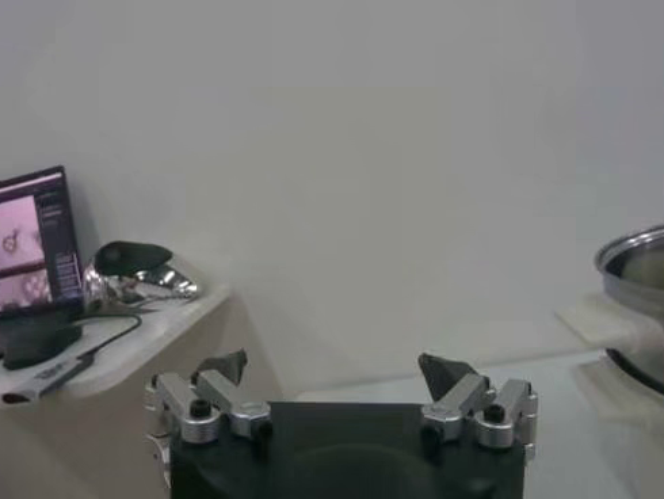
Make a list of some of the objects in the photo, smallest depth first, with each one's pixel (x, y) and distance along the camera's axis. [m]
black computer mouse: [26, 347]; 0.526 m
black plastic object: [115, 258]; 0.698 m

